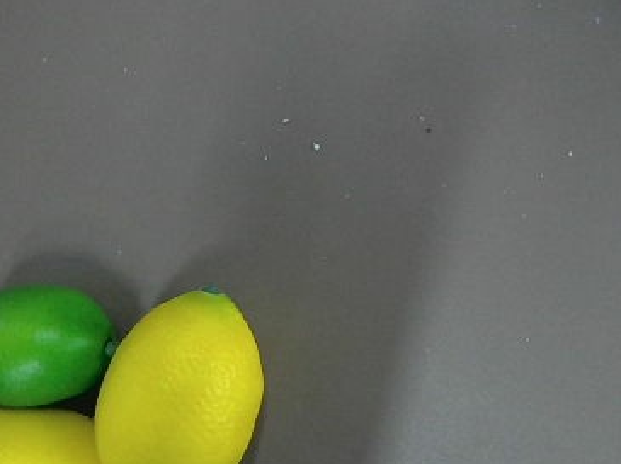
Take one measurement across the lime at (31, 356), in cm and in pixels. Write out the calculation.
Physical size ~ 5.1 cm
Edge pixels: (31, 286), (31, 405)
Size in pixels = 405 - 286 = 119 px
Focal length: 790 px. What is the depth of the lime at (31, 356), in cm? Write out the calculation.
Distance from the camera = focal length * physical size / size in pixels = 790 * 5.1 / 119 = 33.9 cm
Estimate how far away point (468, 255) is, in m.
0.364
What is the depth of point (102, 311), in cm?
35.9
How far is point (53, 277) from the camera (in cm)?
38.0
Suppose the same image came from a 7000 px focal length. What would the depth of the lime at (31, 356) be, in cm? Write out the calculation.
Distance from the camera = focal length * physical size / size in pixels = 7000 * 5.1 / 119 = 300.0 cm
